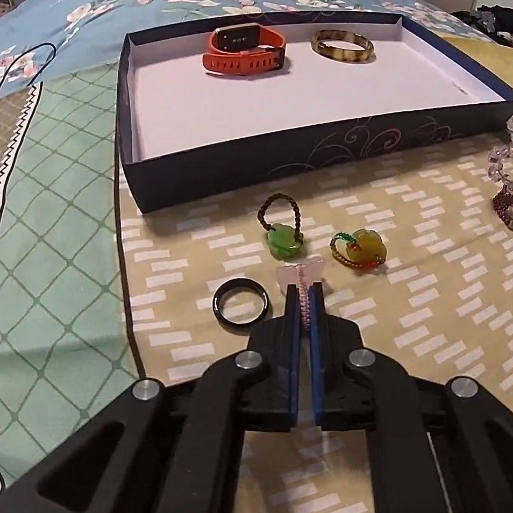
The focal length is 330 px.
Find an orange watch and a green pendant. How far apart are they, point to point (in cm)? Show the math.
Orange watch: pixel (266, 55), depth ~ 23.4 cm
Green pendant: pixel (281, 240), depth ~ 14.2 cm
Offset in the image plane ~ 13.2 cm
Depth offset = 23.4 - 14.2 = 9.2 cm
Total distance = sqrt(offset in the image plane**2 + depth offset**2) = sqrt(13.2**2 + 9.2**2) = 16.1 cm
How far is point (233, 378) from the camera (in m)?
0.070
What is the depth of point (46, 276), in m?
0.119
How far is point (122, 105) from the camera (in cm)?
16.0
